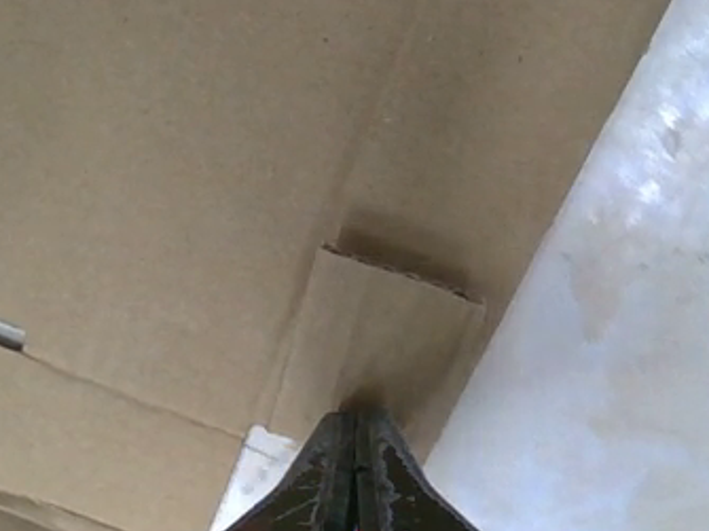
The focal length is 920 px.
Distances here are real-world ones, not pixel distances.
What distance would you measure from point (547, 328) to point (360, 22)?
2.15 inches

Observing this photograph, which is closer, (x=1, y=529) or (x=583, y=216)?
(x=583, y=216)

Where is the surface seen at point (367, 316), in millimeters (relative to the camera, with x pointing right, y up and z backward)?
(2, -8, -143)

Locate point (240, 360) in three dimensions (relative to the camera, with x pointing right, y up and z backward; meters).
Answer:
(-0.018, -0.016, -0.149)

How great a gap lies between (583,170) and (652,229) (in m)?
0.01

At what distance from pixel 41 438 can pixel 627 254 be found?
103mm

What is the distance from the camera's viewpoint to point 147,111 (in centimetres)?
13.5

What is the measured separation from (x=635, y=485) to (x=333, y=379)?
5.4cm

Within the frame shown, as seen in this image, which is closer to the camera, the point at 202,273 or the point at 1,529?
the point at 202,273

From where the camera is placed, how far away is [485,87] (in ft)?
0.42

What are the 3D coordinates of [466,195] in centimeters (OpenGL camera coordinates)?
(1.7, 1.0, -13.5)

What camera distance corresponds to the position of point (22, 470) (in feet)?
0.53

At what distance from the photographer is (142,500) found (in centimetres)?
16.1

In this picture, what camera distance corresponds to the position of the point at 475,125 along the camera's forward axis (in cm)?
13.0

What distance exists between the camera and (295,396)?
0.494ft

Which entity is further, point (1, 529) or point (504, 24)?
point (1, 529)

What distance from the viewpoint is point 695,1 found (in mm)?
121

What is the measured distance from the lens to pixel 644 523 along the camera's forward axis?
0.509ft

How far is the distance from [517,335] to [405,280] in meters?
0.02

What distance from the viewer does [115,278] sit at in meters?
0.15

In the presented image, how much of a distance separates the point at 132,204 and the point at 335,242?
0.03 metres
